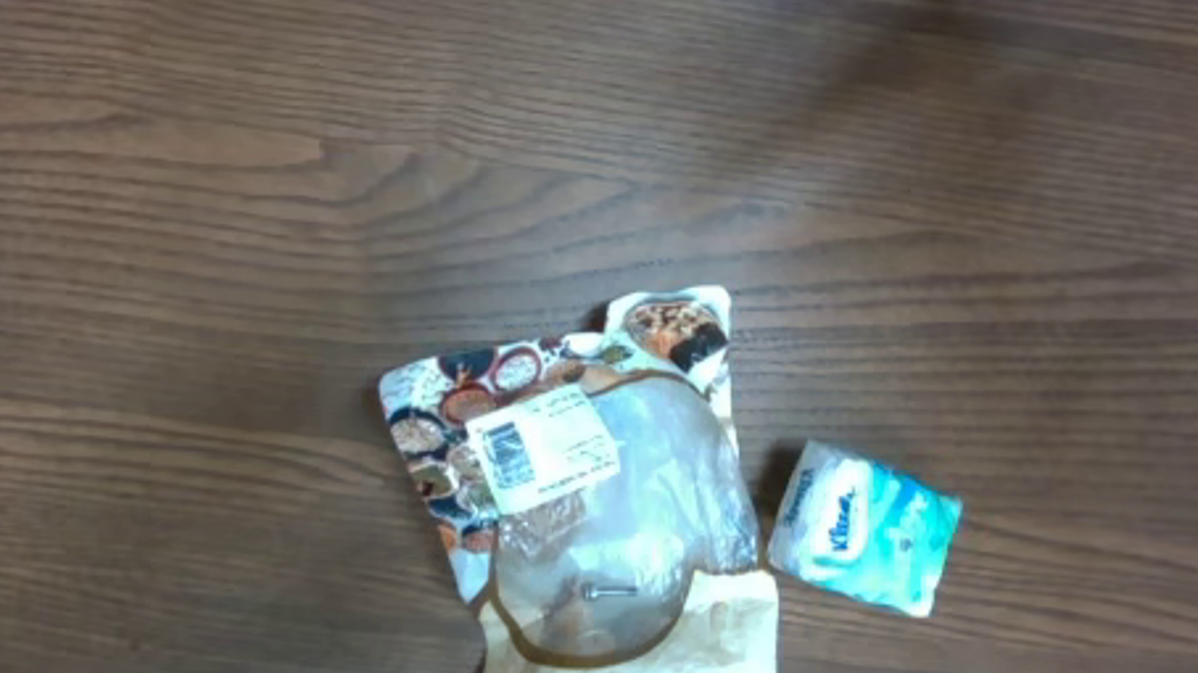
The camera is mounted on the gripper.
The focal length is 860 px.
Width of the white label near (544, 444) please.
I'd estimate 47 mm.
